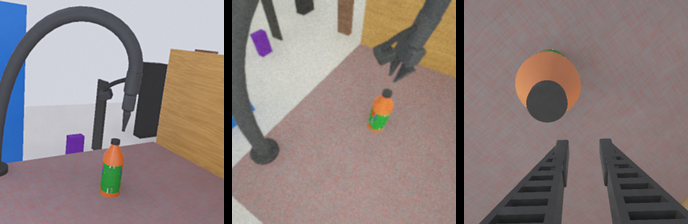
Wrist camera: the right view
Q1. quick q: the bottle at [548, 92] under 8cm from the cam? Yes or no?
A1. no

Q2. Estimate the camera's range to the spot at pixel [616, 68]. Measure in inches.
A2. 12.4in

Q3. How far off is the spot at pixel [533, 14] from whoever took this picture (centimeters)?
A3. 27.0cm

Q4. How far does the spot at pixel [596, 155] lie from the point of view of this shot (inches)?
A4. 14.9in

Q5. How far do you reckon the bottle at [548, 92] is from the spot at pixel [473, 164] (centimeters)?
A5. 30.9cm

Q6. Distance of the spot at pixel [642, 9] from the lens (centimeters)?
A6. 28.4cm

